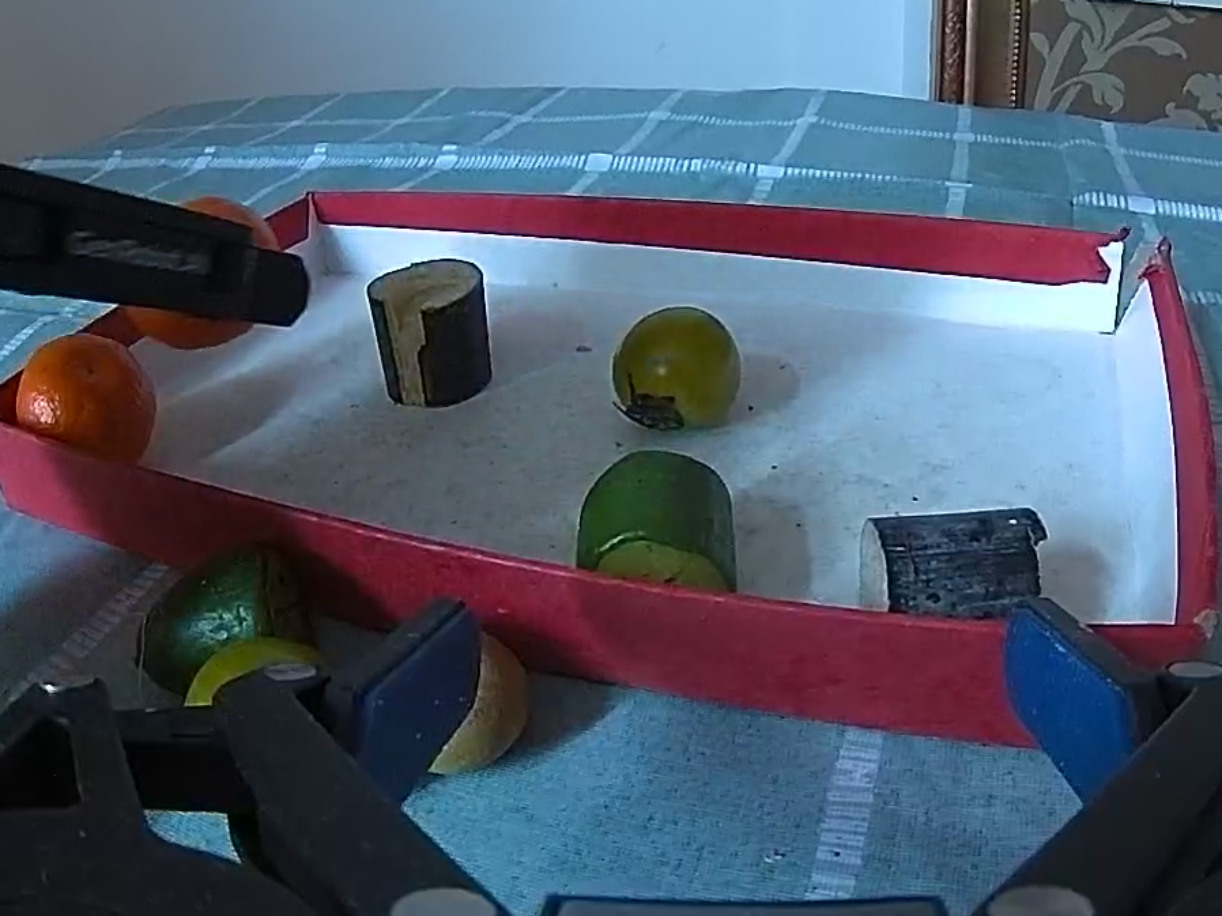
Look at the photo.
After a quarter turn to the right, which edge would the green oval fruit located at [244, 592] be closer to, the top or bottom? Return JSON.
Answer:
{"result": "top"}
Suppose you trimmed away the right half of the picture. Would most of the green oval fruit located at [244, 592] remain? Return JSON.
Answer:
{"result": "yes"}
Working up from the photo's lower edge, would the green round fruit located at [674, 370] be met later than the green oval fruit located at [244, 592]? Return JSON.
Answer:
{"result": "yes"}
